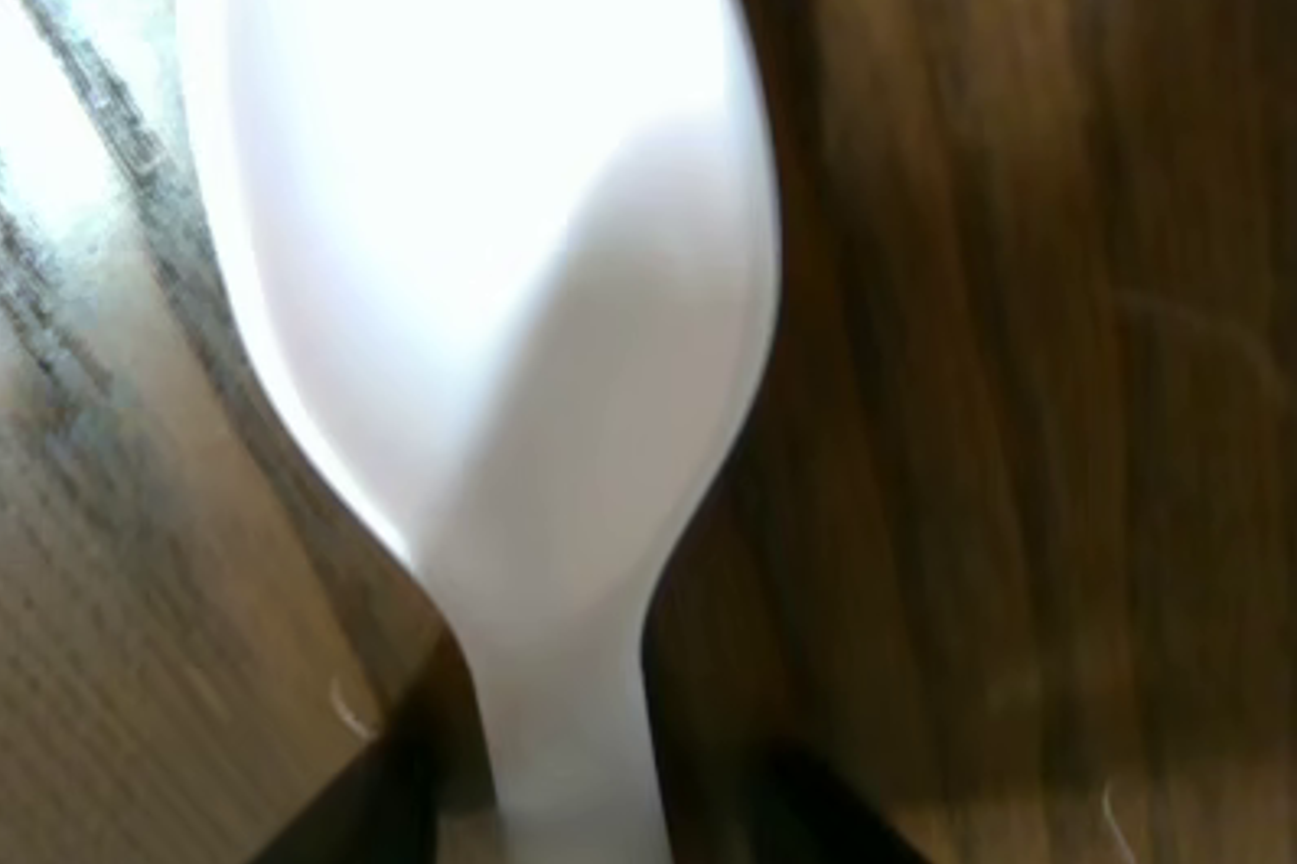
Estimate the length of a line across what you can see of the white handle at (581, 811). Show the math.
Actual size: about 1.3 cm
Edge pixels: (506, 823), (661, 799)
Apparent size = sqrt((661 - 506)^2 + (823 - 799)^2) = 157 px
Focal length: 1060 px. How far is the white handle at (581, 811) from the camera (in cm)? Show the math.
Distance = focal length * actual size / apparent size = 1060 * 1.3 / 157 = 8.8 cm
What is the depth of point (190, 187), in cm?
6.9
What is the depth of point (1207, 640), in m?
0.087
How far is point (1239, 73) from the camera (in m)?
0.065
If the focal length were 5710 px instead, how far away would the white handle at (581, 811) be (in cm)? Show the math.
Distance = focal length * actual size / apparent size = 5710 * 1.3 / 157 = 47.3 cm
